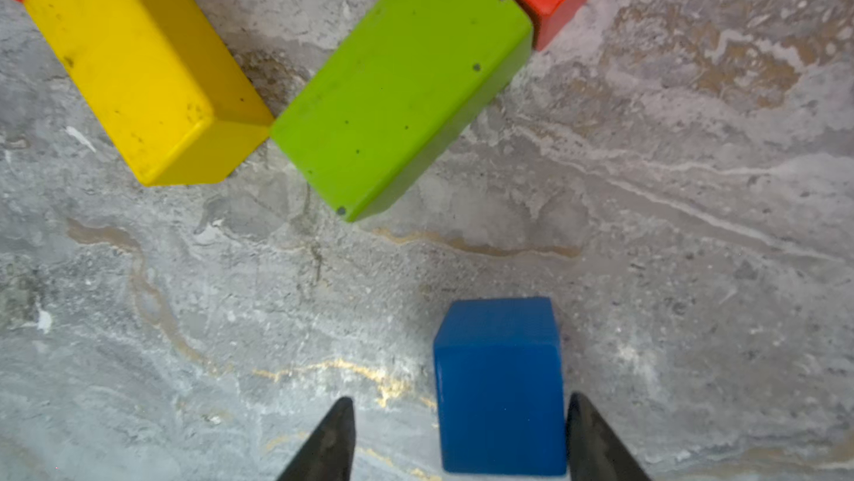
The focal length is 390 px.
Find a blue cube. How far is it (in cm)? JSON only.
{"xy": [498, 383], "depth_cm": 9.0}
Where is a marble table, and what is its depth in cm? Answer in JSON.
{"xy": [775, 214], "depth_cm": 10.8}
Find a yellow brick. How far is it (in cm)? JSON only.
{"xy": [136, 61], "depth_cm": 10.2}
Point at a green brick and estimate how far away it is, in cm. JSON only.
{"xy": [406, 74], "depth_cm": 9.3}
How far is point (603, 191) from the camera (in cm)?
11.4
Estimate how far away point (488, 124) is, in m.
0.117
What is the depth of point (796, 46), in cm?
10.5
